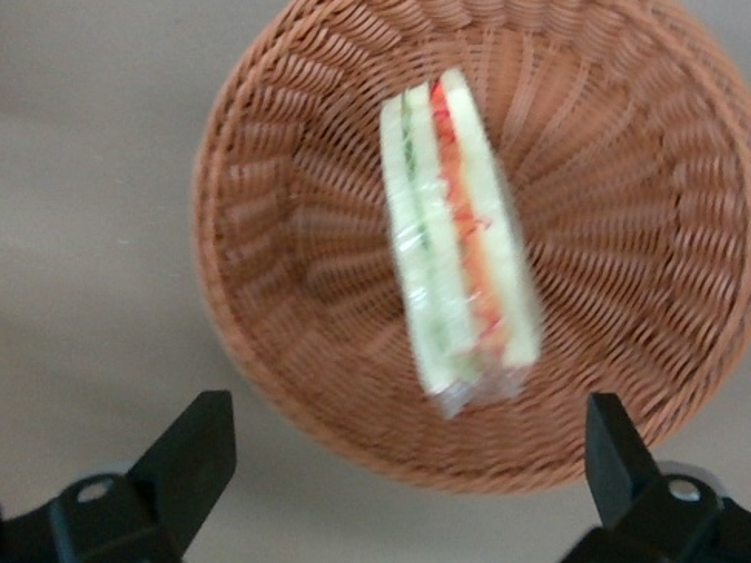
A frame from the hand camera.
> Estimate how much forward motion is left before the fingertips come level with the round reddish-brown basket located at (625, 125). Use centimetres. Just the number.
16.9
> Tell me the sideways offset of the round reddish-brown basket located at (625, 125) relative to the end effector. Use centimetres.
right: 10.2
> What up/down adjustment of the end effector, in its own frame, centers it on the round reddish-brown basket located at (625, 125)? Use centimetres.
up: 7.0
